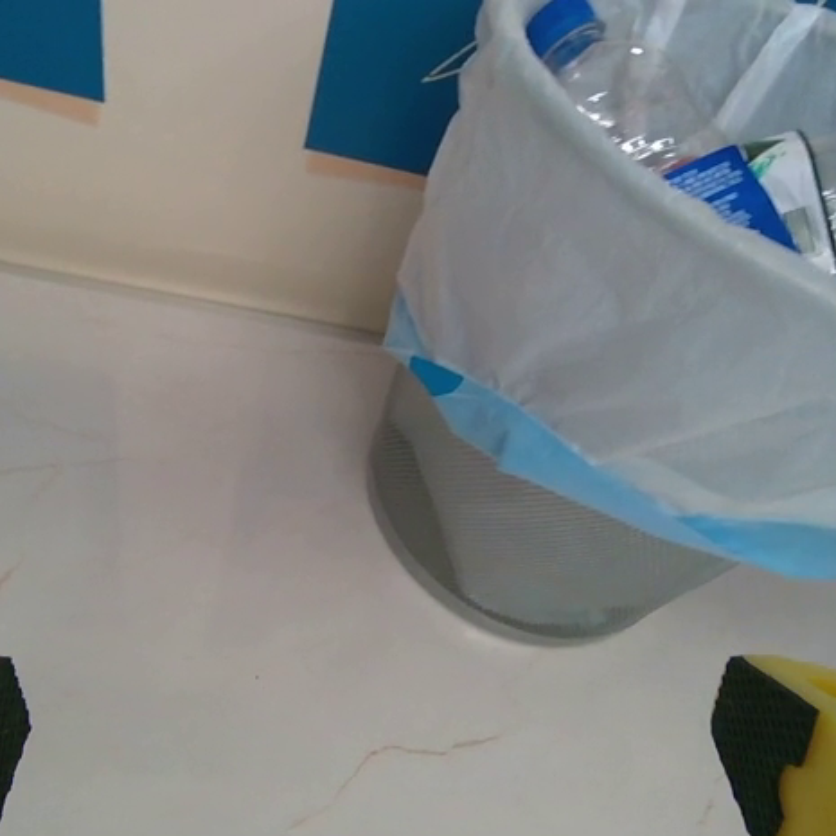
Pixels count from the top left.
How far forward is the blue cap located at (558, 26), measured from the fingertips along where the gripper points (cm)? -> 27.9 cm ahead.
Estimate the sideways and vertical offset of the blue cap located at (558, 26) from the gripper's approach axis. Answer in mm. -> Move 85 mm right and 98 mm up.
